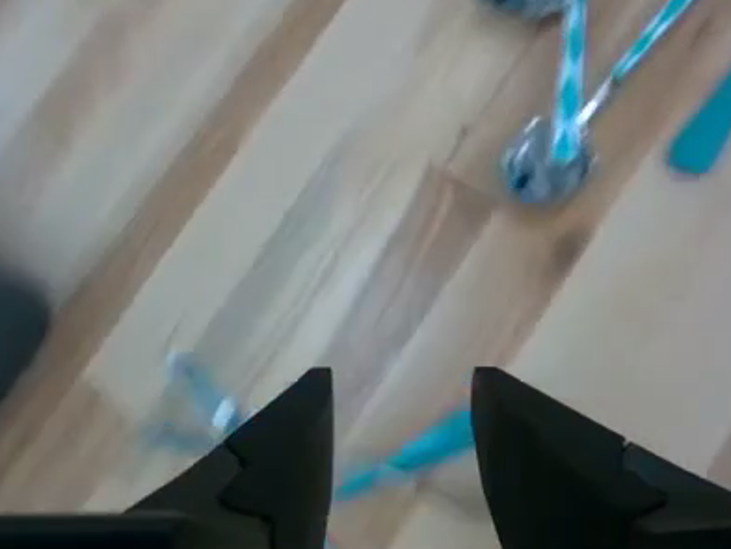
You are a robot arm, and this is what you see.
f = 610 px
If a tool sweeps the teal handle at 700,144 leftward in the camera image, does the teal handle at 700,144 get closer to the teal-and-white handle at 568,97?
Yes
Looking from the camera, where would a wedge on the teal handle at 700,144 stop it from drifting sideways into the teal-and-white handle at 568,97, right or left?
Left
